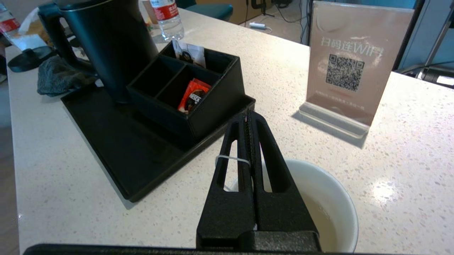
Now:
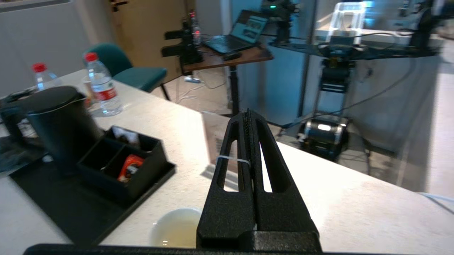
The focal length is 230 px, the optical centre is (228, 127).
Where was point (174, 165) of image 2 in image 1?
[253, 101]
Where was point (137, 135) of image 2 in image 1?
[203, 52]
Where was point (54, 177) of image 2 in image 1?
[105, 104]
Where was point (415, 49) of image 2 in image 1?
out of view
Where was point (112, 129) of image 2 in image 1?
[171, 43]
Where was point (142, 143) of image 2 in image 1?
[209, 64]
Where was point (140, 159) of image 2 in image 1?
[205, 85]
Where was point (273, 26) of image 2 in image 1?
out of view
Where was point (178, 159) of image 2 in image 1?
[256, 93]
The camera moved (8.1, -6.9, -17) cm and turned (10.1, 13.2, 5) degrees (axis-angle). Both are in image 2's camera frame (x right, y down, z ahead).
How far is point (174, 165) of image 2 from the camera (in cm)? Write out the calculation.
In image 1: (253, 101)
Lens distortion: small
Corrected for the turn = (253, 101) rotated by (-10.1, -13.2, -5) degrees = (199, 142)
Shift in x = 199 - 174 = 25 px
Pixels from centre = 199 - 228 = -29 px
Depth = (focal length × move right - pixels from centre × move ahead) / shift = (230 × 8.1 - (-29) × (-17)) / 25 = (1863 - 493) / 25 = 1370 / 25 = 54.8 cm
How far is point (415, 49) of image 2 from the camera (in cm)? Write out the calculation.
In image 1: out of view, so can't triangulate
Depth by eye ≈ 104.8 cm
